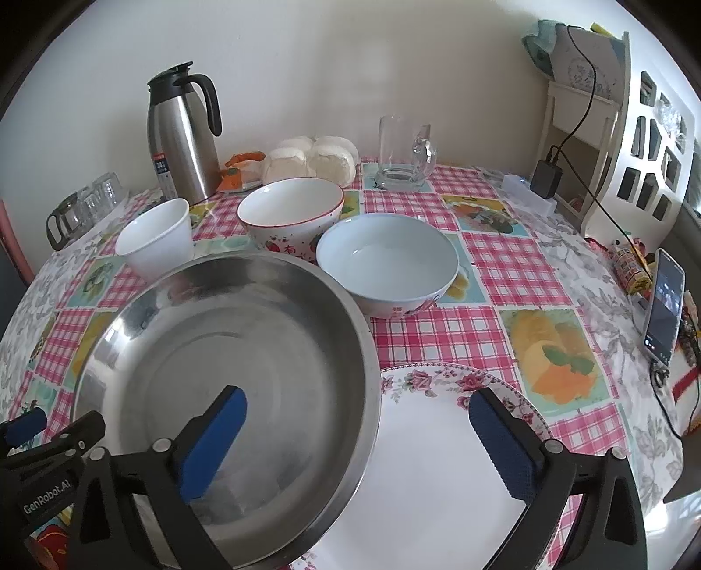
I want to know how far the point at <166, 404> is from the camera. Reply in plain English. -> I'd say 15.2 cm.
Is the point at <559, 154> more in the foreground than the point at <268, 218>? (Y/N) -> N
Check which of the point at <330, 413> and the point at <294, 235> is farther from the camera. Reply in plain English. -> I'd go with the point at <294, 235>.
What's the distance from my viewpoint to the point at <273, 378>? Reply in plain English. -> The point at <273, 378> sits about 16.5 cm away.
How far is the point at <559, 154> from the point at <268, 218>? Reply in plain English. -> Straight line: 71.7 cm.
How far is the point at <237, 175> from me, looking through this camera? Reply in plain English. -> The point at <237, 175> sits about 38.9 cm away.
